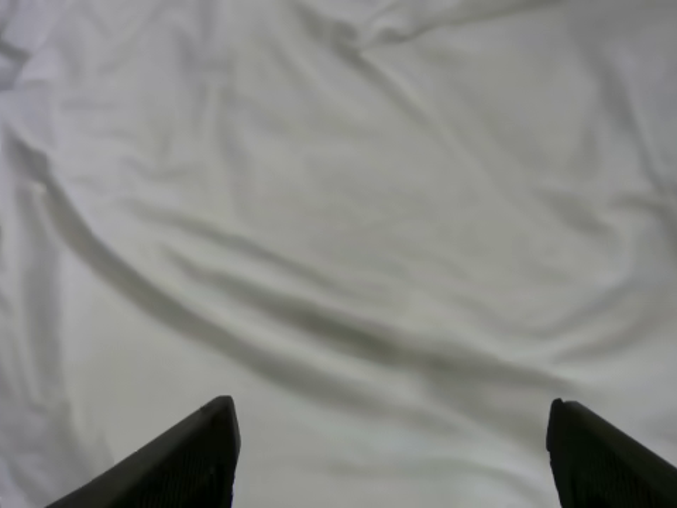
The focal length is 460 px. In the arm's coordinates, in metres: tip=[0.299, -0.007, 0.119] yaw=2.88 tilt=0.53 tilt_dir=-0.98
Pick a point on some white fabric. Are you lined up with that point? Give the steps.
White fabric: at (368, 213)
Going straight down, the gripper lands at: (517, 306)
Offset right in the image ~ -0.079 m
Offset up in the image ~ 0.042 m
Image right, in the arm's axes = (cos(yaw), sin(yaw)) = (cos(2.88), sin(2.88)) = (-0.966, 0.259)
Image up, in the arm's axes = (-sin(yaw), cos(yaw)) = (-0.259, -0.966)
Move = offset right * image right + offset up * image up = -0.079 * (-0.966, 0.259) + 0.042 * (-0.259, -0.966) = (0.065, -0.061) m
New position = tip + move = (0.299, -0.007) + (0.065, -0.061) = (0.364, -0.068) m
Distance to move = sqrt(0.065**2 + (-0.061)**2) = 0.089 m
Lined up (within 0.02 m)? 0.089 >= 0.02, so no
